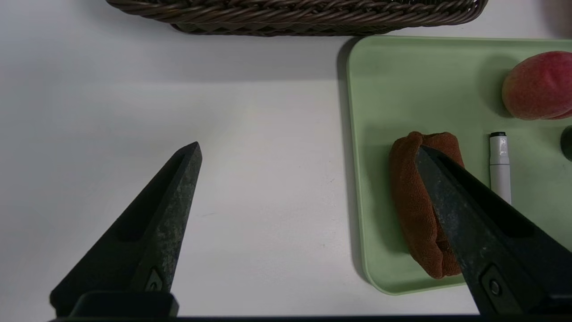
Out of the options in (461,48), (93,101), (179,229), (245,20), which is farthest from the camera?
(461,48)

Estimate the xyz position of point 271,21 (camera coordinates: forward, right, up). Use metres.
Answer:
(0.200, -0.010, 0.099)

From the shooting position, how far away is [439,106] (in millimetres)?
323

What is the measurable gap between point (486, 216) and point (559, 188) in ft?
1.220

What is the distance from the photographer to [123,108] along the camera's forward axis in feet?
0.882

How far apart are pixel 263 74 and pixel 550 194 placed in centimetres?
36.2

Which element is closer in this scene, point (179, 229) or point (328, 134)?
point (179, 229)

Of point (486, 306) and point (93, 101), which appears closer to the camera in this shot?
point (486, 306)

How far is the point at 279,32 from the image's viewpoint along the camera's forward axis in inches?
11.32

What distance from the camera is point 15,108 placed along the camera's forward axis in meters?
0.254

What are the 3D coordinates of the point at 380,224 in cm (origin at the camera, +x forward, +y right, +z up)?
(29.8, 9.8, -6.4)

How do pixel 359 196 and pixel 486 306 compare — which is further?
pixel 359 196

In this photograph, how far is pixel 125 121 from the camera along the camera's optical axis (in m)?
0.268

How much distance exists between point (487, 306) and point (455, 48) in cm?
33.8

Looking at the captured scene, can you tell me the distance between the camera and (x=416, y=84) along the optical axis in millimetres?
320

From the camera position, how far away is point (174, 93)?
278 millimetres

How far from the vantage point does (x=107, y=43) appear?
272mm

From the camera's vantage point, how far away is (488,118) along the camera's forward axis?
1.090 feet

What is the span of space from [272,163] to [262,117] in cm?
4.7

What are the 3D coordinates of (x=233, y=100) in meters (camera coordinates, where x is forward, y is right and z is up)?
(0.287, -0.051, 0.062)

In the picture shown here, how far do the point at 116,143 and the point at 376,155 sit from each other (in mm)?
255

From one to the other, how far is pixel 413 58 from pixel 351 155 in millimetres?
135

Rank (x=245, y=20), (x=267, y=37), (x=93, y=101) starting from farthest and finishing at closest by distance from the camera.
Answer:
(x=267, y=37) → (x=93, y=101) → (x=245, y=20)
